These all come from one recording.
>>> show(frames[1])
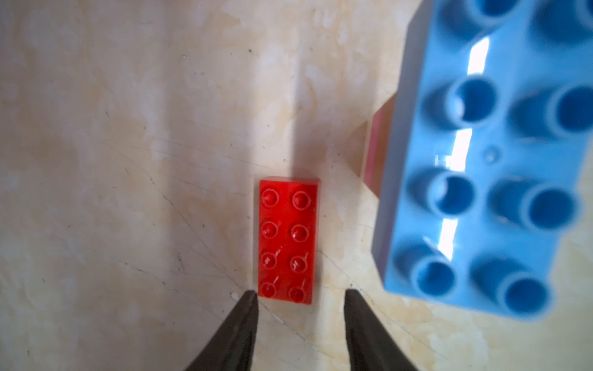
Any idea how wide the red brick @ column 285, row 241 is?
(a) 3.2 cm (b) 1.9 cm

(a) 3.2 cm

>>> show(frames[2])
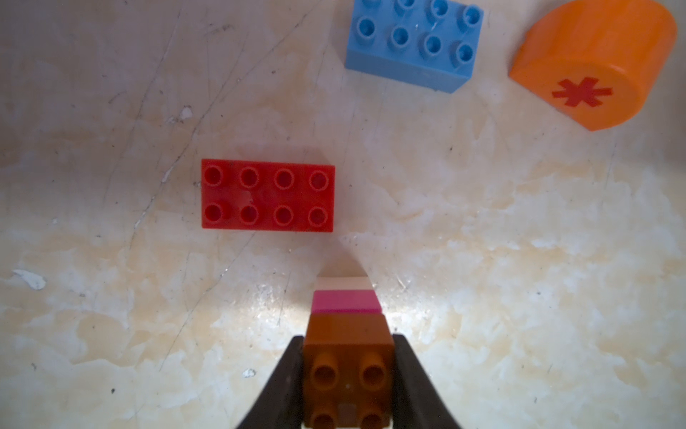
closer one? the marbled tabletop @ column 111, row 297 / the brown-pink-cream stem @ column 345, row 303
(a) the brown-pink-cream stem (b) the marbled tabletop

(a) the brown-pink-cream stem

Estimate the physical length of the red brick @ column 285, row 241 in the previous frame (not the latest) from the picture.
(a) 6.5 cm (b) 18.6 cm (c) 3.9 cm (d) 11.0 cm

(a) 6.5 cm

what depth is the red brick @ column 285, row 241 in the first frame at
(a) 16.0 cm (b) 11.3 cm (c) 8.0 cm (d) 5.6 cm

(b) 11.3 cm

